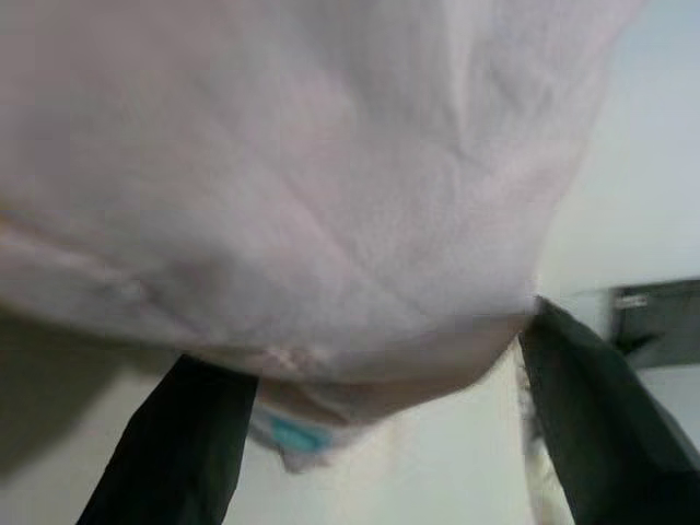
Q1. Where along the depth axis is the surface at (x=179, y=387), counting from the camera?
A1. 0.073 m

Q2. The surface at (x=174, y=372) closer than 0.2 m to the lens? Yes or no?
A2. Yes

